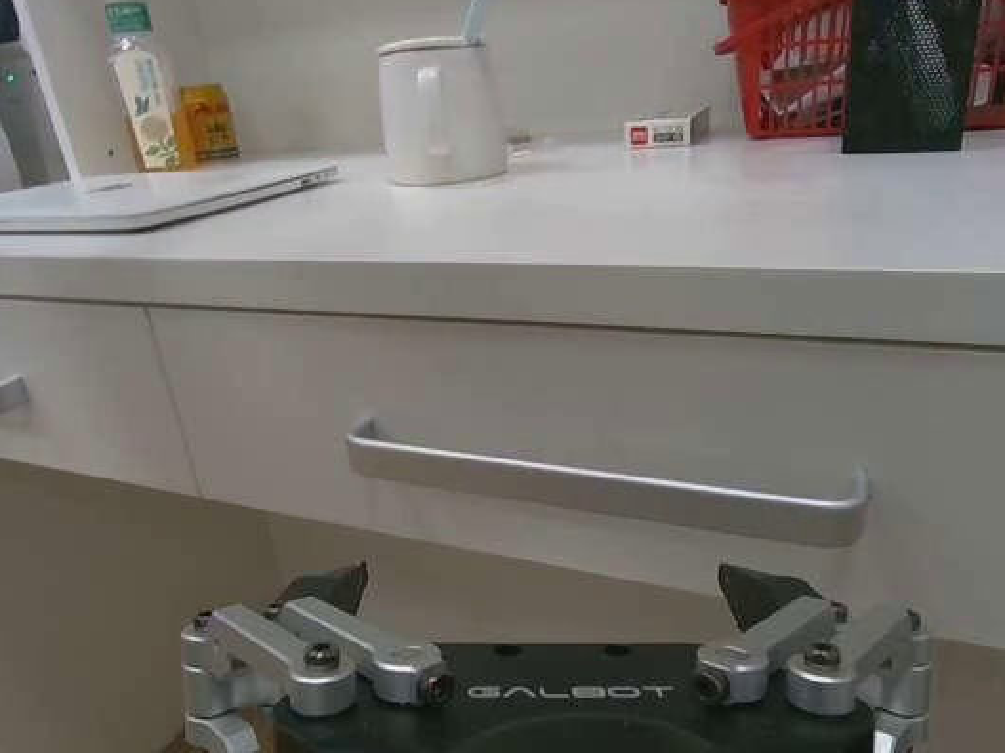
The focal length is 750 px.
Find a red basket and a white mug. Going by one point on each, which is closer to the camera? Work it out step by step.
Red basket: at (790, 25), depth ≈ 55.1 cm
White mug: at (443, 121), depth ≈ 48.8 cm
Depths: 48.8 < 55.1
Closer to the camera: white mug
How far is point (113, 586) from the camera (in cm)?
94.1
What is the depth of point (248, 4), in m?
0.925
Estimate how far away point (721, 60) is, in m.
0.730
